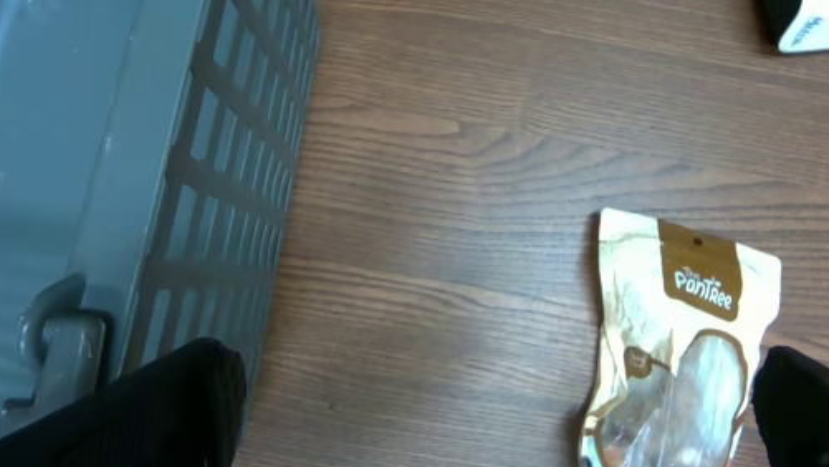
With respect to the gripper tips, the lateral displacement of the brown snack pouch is 5.4 inches to the right.
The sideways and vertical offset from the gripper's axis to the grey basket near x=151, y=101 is 3.9 inches to the left and 1.0 inches up.
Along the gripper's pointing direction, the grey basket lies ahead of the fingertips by 3.0 inches.
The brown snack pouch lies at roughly 14.6 inches from the camera.
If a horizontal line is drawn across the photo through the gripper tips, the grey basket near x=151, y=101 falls above it.
